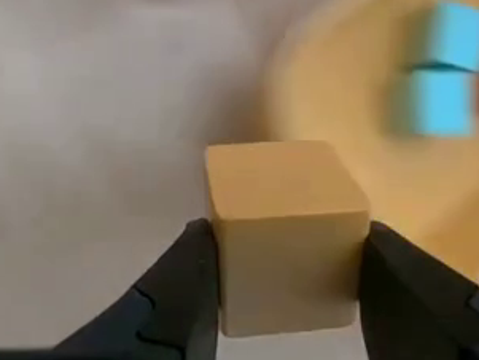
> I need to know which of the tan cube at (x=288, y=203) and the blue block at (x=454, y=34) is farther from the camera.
Looks like the blue block.
